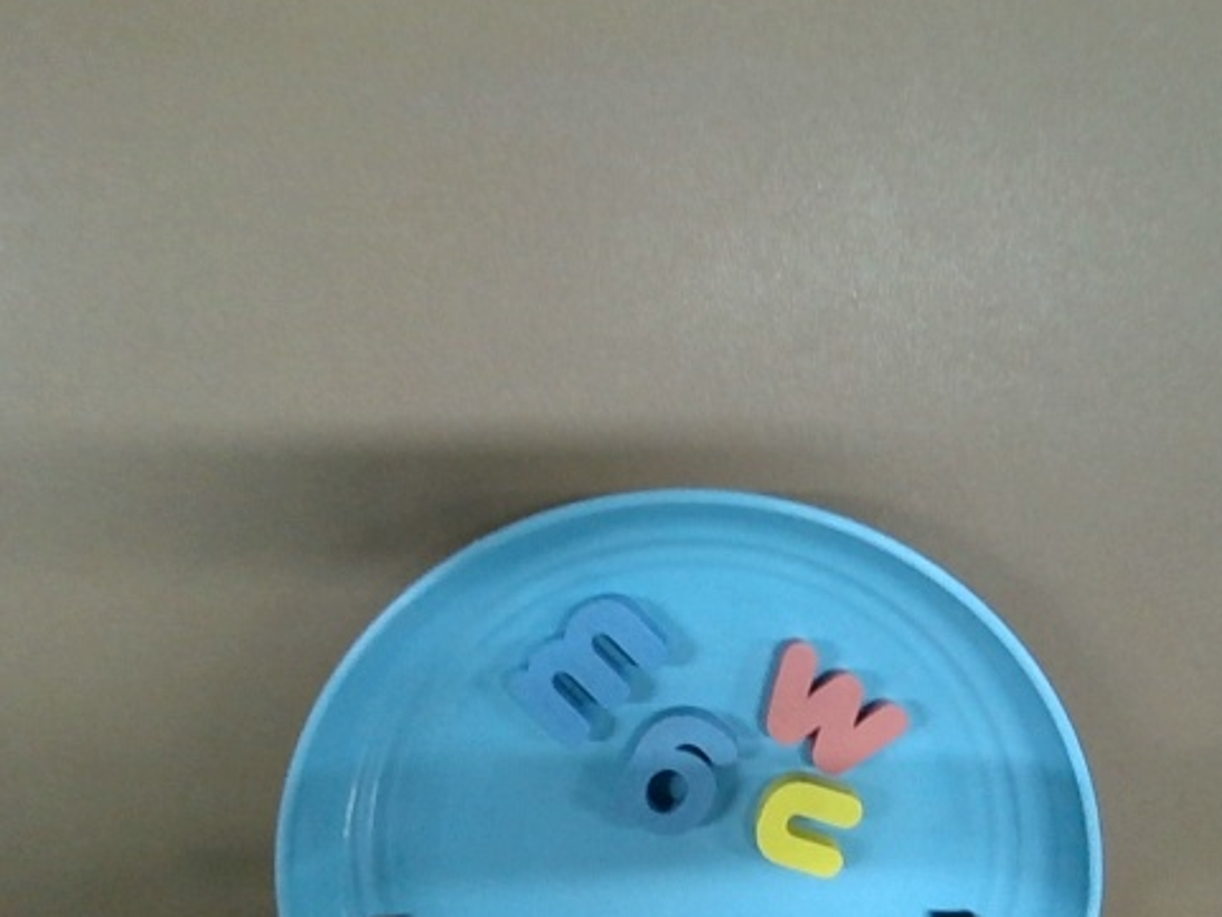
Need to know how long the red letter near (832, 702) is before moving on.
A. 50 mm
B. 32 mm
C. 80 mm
B. 32 mm
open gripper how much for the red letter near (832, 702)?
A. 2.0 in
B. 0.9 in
B. 0.9 in
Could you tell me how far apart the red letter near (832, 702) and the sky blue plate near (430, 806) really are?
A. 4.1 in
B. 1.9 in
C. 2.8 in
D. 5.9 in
A. 4.1 in
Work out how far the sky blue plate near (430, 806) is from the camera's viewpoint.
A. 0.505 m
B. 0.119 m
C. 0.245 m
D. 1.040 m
C. 0.245 m
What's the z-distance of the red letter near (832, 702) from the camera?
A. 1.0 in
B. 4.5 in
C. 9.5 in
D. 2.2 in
C. 9.5 in
